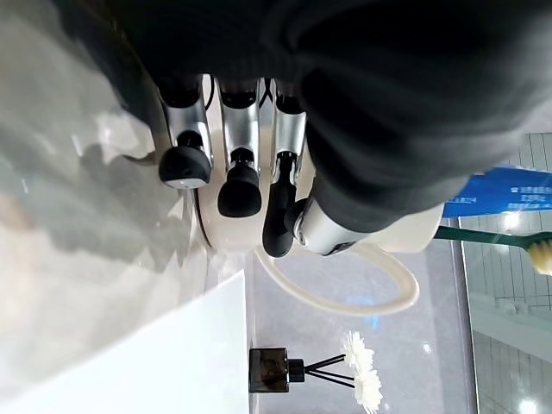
further back: the surface at (229, 174) or the surface at (167, 297) = the surface at (229, 174)
larger camera distance the surface at (162, 159) or the surface at (443, 94) = the surface at (162, 159)
the surface at (147, 151) depth = 4 inches
the surface at (163, 124) z-depth = 5 inches
the surface at (316, 217) distance to camera = 4 inches
distance from the surface at (147, 151) to the surface at (316, 217) = 3 inches
